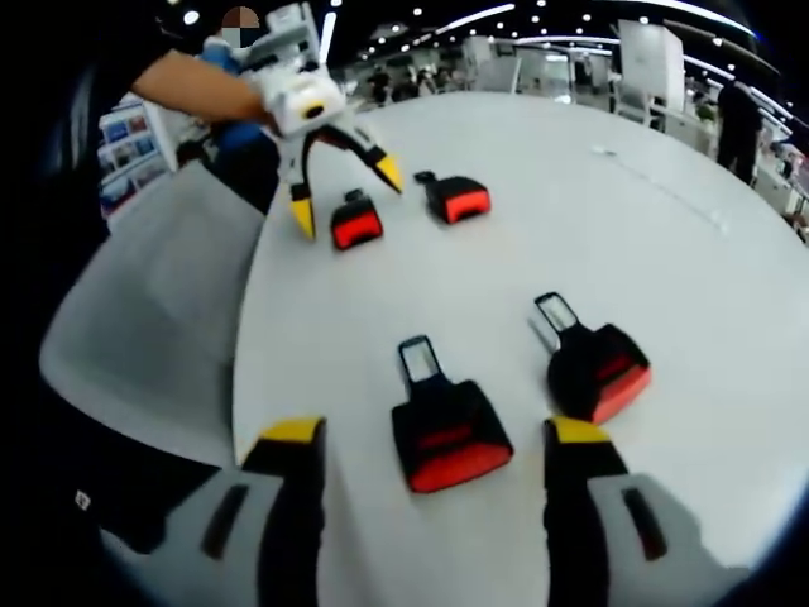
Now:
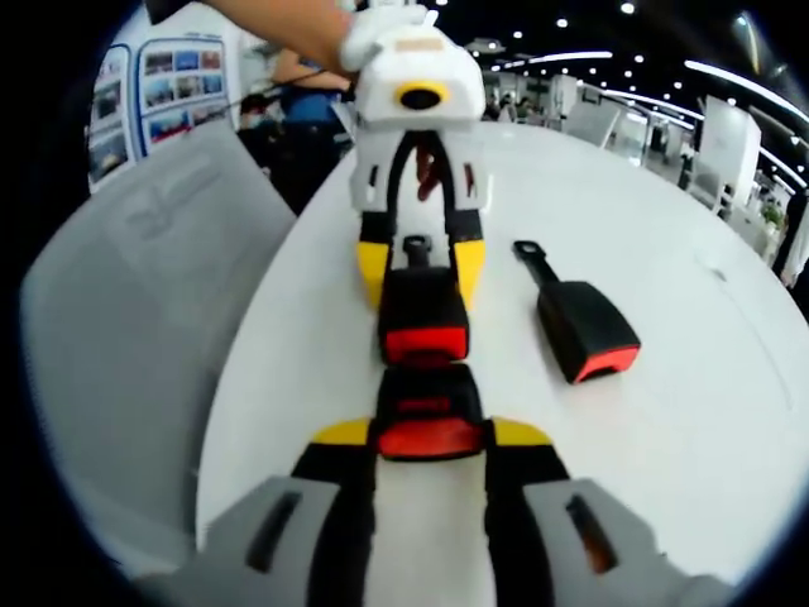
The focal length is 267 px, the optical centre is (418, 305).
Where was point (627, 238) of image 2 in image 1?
[512, 150]
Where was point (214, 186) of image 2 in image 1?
[204, 203]
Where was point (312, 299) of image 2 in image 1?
[293, 245]
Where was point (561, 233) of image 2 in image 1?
[454, 161]
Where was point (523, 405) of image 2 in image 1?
[425, 243]
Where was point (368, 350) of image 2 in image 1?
[332, 251]
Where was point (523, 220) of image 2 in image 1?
[425, 163]
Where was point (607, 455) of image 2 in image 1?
[490, 253]
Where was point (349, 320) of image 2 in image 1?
[318, 244]
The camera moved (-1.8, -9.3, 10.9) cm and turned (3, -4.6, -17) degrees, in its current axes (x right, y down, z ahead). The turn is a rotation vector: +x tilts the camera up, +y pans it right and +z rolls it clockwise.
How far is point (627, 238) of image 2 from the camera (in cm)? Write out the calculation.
In image 1: (512, 150)
Lens distortion: too large to triangulate
Estimated depth ≈ 26.4 cm
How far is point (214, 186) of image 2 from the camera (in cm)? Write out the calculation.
In image 1: (204, 203)
Lens distortion: too large to triangulate
Estimated depth ≈ 21.0 cm
